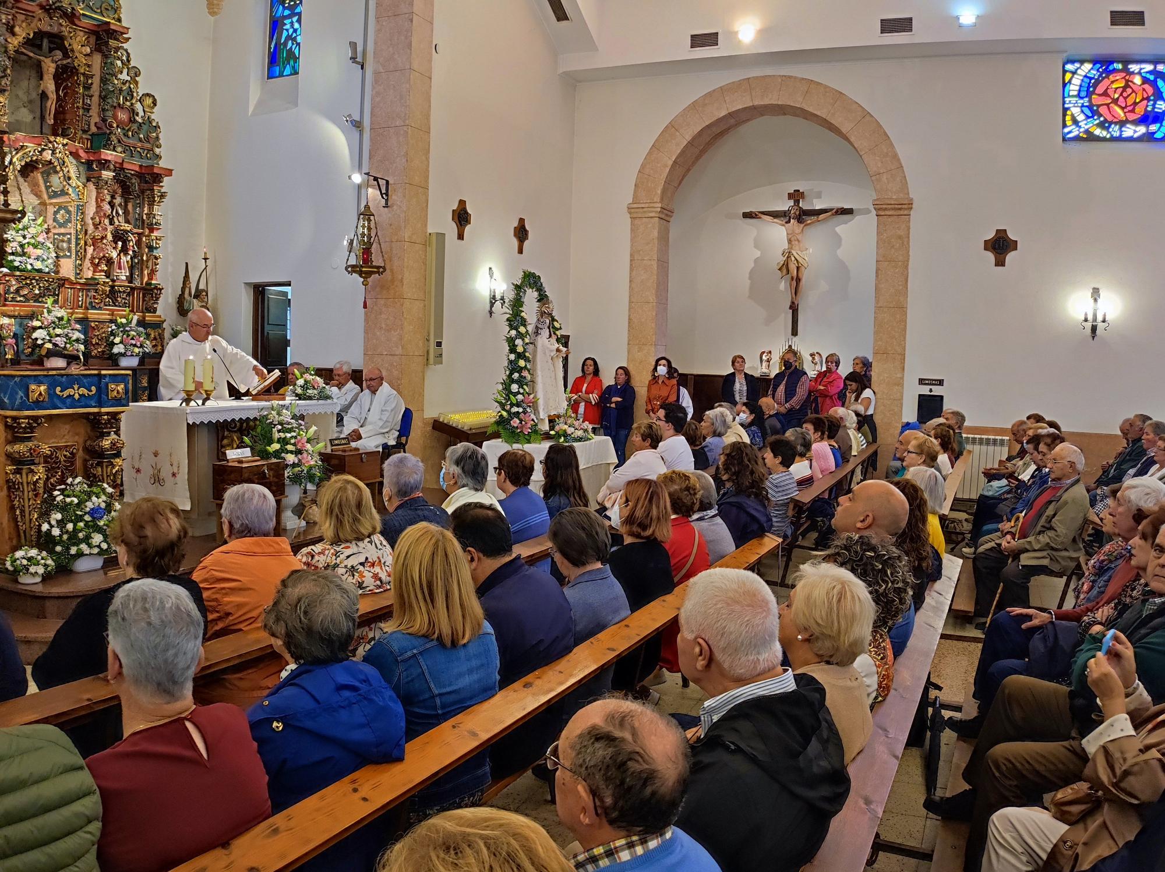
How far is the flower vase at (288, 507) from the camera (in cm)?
670.7
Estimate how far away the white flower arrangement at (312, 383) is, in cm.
773.4
